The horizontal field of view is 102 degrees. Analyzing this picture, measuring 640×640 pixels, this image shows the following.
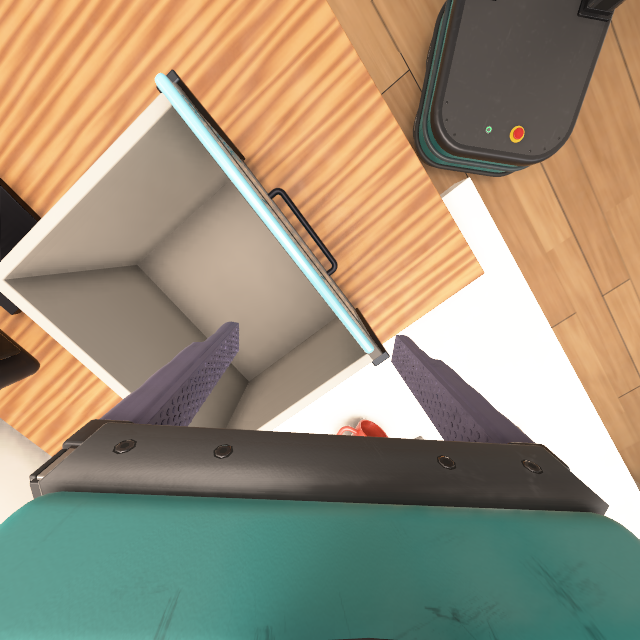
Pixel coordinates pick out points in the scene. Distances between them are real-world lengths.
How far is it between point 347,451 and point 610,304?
1.922 m

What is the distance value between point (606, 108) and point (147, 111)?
1.730 metres

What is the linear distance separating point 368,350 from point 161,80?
26.9cm

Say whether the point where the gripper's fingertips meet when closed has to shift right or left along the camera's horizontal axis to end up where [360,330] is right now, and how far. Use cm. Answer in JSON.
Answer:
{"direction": "right", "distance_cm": 4.1}

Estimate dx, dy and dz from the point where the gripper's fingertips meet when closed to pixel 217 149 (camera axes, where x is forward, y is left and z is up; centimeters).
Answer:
(-0.5, 7.8, 15.1)

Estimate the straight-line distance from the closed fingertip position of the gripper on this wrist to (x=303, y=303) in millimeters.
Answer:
297

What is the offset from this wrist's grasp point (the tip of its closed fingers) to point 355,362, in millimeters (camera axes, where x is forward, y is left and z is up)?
(95, -44, -32)

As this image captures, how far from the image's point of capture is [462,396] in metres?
0.123

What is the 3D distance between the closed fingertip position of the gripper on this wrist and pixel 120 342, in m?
0.295

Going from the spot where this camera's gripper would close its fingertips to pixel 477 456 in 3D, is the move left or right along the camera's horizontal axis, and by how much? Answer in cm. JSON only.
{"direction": "right", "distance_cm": 4.6}

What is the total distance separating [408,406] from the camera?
2.048 ft

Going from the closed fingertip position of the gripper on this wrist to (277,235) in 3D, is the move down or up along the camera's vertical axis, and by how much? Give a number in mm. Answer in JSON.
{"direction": "up", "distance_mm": 90}

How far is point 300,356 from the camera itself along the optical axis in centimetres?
45.3

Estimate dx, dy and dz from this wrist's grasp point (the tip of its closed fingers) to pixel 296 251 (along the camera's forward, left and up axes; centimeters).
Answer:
(1.7, 1.8, 7.8)

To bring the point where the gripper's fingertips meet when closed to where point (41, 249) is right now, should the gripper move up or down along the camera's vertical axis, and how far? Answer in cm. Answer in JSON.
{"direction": "up", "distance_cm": 9.2}

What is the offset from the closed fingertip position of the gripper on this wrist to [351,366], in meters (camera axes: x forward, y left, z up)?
(0.096, -0.039, -0.037)

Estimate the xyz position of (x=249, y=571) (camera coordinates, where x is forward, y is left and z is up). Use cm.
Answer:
(4.2, 1.1, -4.1)

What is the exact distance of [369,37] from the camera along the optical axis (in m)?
0.997

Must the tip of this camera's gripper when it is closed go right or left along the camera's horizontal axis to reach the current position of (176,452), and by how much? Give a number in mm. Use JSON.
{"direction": "left", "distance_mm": 33}

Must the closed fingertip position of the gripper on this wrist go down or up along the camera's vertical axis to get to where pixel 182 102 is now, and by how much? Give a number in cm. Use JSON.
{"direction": "up", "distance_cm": 18.1}
